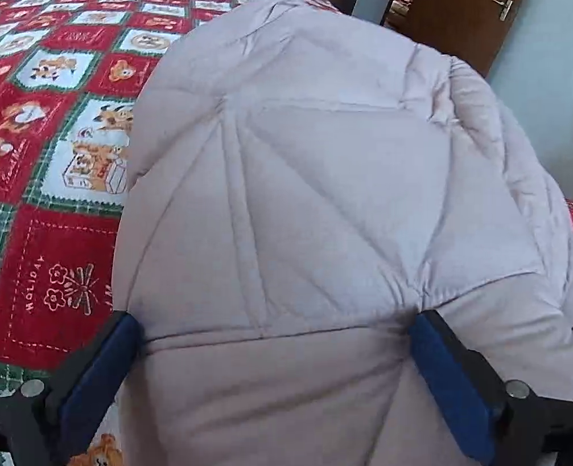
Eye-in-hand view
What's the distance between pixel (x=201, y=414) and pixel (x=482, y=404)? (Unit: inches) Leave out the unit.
3.0
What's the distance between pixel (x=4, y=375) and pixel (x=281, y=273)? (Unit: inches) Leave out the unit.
4.6
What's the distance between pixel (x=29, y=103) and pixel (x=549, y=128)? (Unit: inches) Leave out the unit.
80.5
